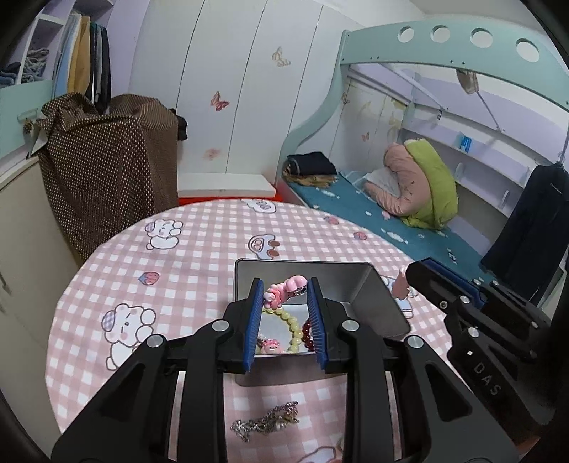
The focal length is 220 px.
Input: Is the distance from the camera to the small pink charm near column 269, row 346 smaller than the distance from the camera to the pink cartoon charm near column 285, row 290? (yes/no)
Output: No
Input: Is the distance from the camera to the brown dotted cover near column 107, row 171 smaller than the distance from the camera to the bunk bed near column 379, row 220? (yes/no)
Output: Yes
Input: Is the distance from the camera to the grey metal tin near column 373, row 306 smaller than the distance from the camera to the surface at column 147, row 240? (yes/no)
Output: Yes
Input: Is the distance from the camera to the surface at column 352, row 78 smaller than the distance from the camera to the surface at column 277, row 380? (yes/no)
Output: No
Input: Is the distance from the camera to the surface at column 250, row 413 smaller than the distance from the camera to the surface at column 399, row 238? (yes/no)
Output: Yes
Input: Is the distance from the camera to the surface at column 415, row 279 smaller than the distance from the camera to the surface at column 315, row 89? (yes/no)
Output: Yes
Input: How far is it from the grey metal tin near column 373, row 306 over to the brown dotted cover near column 107, row 171 (inches)?
Output: 30.7
